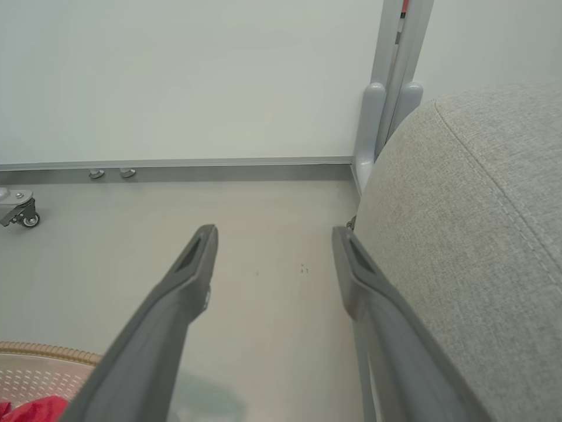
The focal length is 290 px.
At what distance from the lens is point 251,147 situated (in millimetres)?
597

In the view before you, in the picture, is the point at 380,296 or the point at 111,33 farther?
the point at 111,33

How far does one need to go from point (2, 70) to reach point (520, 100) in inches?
30.04

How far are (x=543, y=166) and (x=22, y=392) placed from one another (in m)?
0.510

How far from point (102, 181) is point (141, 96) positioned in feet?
0.933

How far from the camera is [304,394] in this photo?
1.168 feet

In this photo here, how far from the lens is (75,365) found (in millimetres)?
259

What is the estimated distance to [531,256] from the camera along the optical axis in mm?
137

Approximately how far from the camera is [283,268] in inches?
19.42

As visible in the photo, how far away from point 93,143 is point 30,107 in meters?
0.130

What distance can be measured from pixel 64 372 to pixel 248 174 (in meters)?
0.505

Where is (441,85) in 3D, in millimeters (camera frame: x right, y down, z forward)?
(279, -217, 504)

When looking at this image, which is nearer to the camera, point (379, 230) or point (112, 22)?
point (379, 230)

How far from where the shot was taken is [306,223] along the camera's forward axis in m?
0.570

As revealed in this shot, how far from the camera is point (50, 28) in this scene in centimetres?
43.7

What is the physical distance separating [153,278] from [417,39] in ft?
1.926

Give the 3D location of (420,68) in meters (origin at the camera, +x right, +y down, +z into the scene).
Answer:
(0.234, -0.240, 0.487)

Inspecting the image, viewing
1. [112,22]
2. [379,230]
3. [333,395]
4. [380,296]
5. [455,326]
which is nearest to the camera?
[380,296]

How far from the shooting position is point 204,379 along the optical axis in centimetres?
36.8

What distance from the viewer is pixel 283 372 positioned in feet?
1.227

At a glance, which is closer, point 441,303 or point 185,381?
point 441,303

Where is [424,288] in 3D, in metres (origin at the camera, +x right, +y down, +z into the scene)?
(0.090, 0.049, 0.184)

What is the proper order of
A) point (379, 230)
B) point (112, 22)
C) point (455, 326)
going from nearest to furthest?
point (455, 326) < point (379, 230) < point (112, 22)
